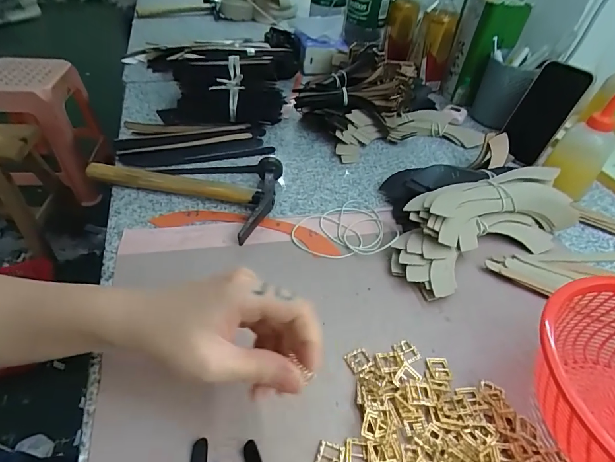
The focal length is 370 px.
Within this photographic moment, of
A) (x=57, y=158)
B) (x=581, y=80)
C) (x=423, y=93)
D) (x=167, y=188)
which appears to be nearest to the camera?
(x=167, y=188)

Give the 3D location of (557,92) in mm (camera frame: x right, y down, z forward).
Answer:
(363, -201, 539)

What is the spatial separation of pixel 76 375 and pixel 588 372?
1.146 metres

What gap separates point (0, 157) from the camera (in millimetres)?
995

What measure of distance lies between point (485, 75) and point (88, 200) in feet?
4.789

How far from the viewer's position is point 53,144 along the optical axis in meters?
1.372

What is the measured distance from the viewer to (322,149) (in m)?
0.567

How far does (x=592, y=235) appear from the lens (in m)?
0.471

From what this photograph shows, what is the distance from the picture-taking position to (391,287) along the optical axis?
388 millimetres

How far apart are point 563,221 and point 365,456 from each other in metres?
0.364

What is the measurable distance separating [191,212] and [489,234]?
35.5 centimetres

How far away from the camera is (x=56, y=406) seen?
3.169 ft

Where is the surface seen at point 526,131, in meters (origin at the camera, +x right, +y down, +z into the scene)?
(0.335, -0.152, 0.568)

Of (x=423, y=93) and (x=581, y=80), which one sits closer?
(x=581, y=80)

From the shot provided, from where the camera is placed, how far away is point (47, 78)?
1.306 m

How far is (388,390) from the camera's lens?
30.1 cm

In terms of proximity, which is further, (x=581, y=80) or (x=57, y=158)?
(x=57, y=158)

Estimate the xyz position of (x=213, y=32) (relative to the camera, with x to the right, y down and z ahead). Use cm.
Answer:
(-27.5, -57.9, 107.9)

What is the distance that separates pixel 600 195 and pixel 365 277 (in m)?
0.406

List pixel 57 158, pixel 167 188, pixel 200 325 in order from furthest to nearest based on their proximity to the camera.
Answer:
pixel 57 158
pixel 167 188
pixel 200 325

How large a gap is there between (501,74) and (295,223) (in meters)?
0.449

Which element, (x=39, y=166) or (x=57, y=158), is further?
(x=57, y=158)

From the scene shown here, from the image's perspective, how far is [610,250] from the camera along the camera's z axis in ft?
1.499
